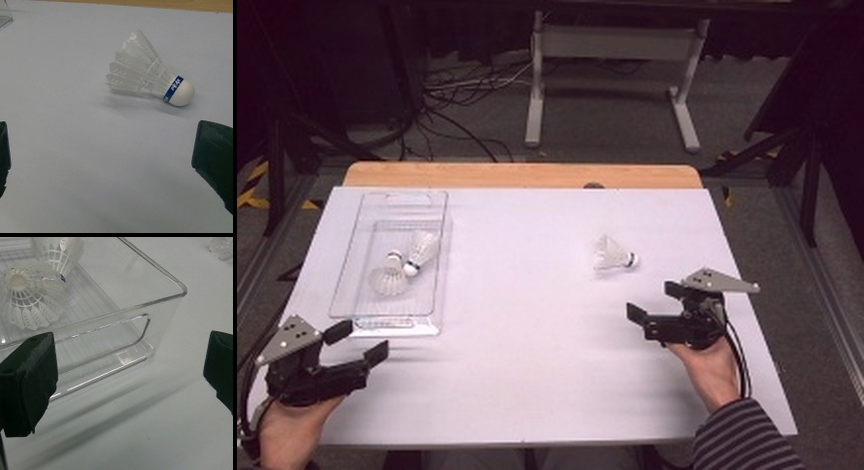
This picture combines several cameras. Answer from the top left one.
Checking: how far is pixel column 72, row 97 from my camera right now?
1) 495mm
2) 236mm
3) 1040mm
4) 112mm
2
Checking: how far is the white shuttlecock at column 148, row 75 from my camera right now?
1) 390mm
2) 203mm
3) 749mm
2
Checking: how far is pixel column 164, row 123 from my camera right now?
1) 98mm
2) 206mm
2
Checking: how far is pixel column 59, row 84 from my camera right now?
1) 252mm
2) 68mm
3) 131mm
1
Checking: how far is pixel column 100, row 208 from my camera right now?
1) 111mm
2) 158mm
2
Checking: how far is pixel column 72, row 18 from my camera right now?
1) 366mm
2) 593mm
1
